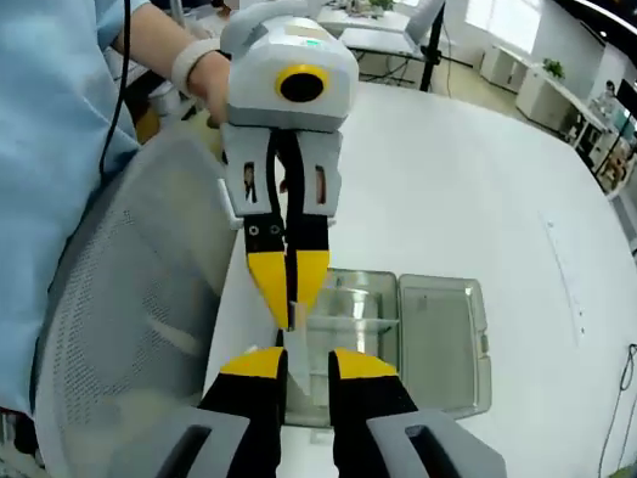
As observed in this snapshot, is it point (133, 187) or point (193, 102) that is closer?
point (133, 187)

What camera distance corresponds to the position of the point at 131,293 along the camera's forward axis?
0.732 feet

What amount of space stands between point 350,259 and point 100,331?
302 millimetres

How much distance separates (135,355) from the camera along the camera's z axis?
213mm

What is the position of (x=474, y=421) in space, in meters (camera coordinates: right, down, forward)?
(0.186, 0.214, 0.204)

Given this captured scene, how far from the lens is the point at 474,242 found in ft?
1.126

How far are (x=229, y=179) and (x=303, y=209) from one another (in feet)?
0.156

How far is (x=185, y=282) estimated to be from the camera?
292 millimetres

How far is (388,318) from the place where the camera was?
26.4 cm

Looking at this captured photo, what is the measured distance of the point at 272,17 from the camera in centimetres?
10.1

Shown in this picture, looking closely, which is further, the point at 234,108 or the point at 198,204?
the point at 198,204

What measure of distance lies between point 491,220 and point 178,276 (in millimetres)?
486

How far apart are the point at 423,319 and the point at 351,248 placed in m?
0.129

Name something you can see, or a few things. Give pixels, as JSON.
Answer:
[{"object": "clear divider", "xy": [298, 352]}]

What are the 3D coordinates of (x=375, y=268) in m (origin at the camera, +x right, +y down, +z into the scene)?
(0.071, 0.037, 0.317)

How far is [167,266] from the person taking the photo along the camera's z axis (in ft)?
0.895

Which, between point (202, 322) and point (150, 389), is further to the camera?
point (202, 322)

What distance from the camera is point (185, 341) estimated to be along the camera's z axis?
0.898 ft
